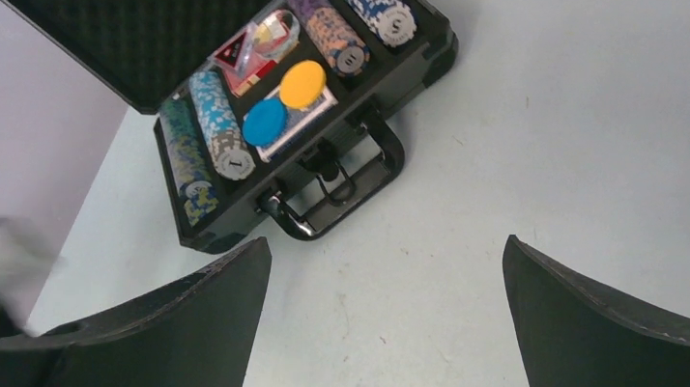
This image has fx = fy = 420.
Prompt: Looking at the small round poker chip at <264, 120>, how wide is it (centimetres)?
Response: Roughly 5 centimetres.

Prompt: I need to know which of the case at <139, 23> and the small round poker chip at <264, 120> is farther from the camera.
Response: The case.

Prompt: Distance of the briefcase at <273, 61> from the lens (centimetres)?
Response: Roughly 44 centimetres.

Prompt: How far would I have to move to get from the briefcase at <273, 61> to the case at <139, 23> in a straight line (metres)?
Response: Roughly 0.17 metres.

